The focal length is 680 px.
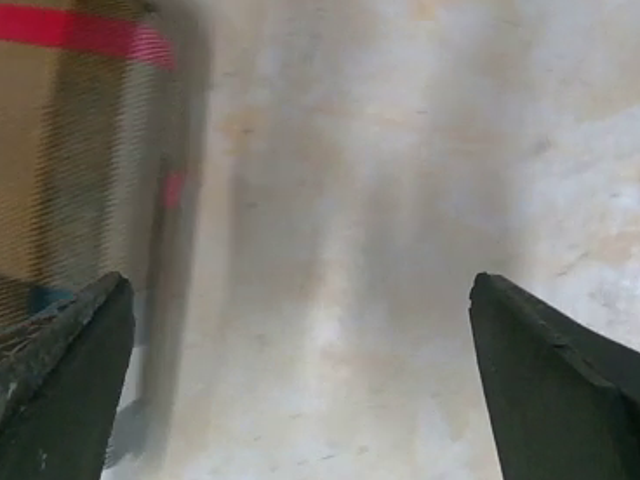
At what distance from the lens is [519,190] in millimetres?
182

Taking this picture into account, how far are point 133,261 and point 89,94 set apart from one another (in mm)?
44

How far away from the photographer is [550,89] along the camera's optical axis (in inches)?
6.90

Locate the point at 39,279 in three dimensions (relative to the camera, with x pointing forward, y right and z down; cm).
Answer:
(17.1, -7.0, 1.0)

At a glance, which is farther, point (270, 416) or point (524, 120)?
point (270, 416)

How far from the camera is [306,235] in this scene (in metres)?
0.196

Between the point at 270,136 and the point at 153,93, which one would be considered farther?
the point at 270,136

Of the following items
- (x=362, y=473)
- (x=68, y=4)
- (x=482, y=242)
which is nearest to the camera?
(x=68, y=4)

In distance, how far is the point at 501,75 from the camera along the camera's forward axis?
6.97 inches

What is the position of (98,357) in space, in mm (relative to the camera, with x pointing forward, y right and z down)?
(126, -40, 21)

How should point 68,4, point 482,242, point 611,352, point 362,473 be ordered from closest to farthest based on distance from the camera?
point 611,352 < point 68,4 < point 482,242 < point 362,473

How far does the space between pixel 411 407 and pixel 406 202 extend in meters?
0.060

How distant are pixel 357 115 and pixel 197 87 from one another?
4.7 cm

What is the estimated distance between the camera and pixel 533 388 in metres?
0.111

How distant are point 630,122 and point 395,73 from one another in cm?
6.2

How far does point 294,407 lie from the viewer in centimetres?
20.7

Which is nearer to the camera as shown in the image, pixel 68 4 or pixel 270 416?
pixel 68 4

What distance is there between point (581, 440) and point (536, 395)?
1.7 centimetres

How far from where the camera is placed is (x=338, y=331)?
7.86 inches

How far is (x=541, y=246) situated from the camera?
184 millimetres

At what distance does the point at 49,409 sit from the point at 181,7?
0.127 meters

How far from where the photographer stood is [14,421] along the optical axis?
9.1 centimetres

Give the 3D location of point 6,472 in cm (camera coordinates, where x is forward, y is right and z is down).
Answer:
(8.9, -4.0, 3.0)
